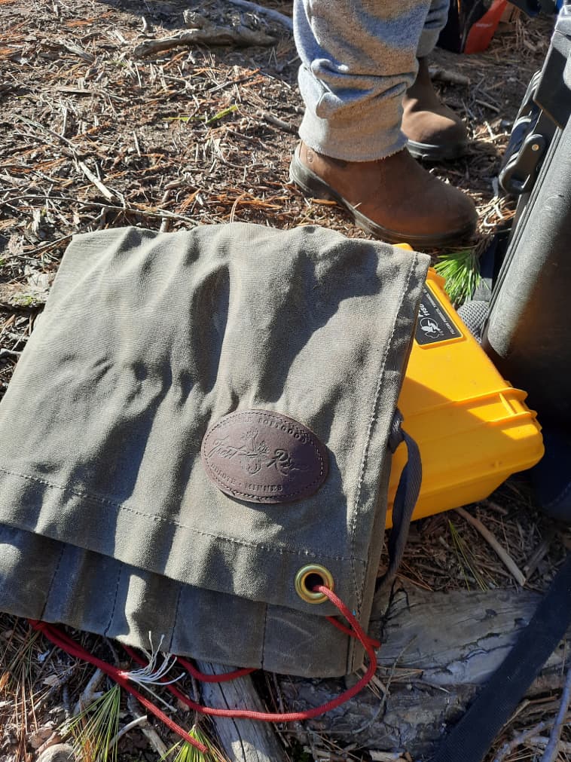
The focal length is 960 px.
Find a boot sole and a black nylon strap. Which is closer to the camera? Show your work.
Boot sole: pixel (362, 220), depth: about 133.6 cm
Black nylon strap: pixel (401, 500), depth: about 89.1 cm
Compare the depths: 89.1 < 133.6
Closer to the camera: black nylon strap
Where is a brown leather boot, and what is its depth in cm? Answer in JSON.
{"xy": [388, 197], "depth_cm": 130.3}
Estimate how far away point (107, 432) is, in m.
0.892
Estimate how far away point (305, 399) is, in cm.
89.6
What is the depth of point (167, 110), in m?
1.459
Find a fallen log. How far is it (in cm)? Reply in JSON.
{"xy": [205, 38], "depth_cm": 161.1}
